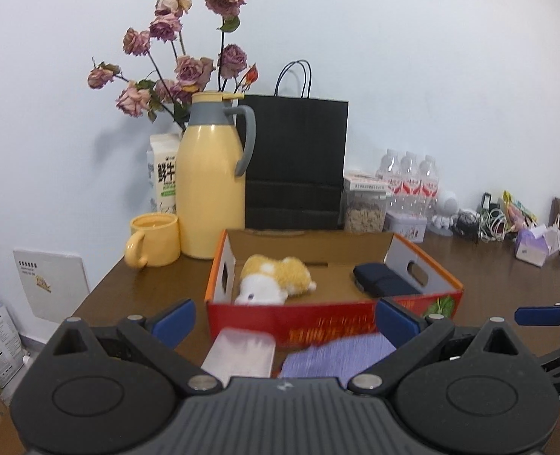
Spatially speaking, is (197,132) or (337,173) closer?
(197,132)

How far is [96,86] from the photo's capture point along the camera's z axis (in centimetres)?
48.9

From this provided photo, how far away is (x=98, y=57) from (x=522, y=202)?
1.583 m

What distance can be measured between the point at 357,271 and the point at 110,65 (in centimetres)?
69.0

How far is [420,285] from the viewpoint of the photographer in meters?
0.418

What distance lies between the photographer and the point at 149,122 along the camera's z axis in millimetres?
688

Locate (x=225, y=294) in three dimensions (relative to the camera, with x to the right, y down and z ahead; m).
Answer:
(-0.075, 0.093, 0.378)

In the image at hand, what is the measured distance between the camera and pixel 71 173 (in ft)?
2.346

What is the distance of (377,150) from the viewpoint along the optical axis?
2.442ft

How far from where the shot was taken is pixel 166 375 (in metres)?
0.061

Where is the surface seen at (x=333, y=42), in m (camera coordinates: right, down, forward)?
(0.142, -0.503, 0.637)

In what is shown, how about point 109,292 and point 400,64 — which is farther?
point 400,64

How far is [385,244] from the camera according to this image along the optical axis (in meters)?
0.534

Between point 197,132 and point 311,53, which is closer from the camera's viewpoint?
point 197,132

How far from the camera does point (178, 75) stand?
46.5 centimetres

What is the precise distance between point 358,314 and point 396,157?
57.2 centimetres

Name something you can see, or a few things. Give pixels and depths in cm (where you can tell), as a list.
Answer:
- clear plastic container (243, 354)
- seed jar (365, 207): 66.3 cm
- yellow plush toy (276, 279): 39.1 cm
- purple cloth pouch (337, 360): 24.5 cm
- navy case (382, 283): 42.1 cm
- milk carton (163, 179): 56.5 cm

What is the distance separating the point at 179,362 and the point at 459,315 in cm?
45.5
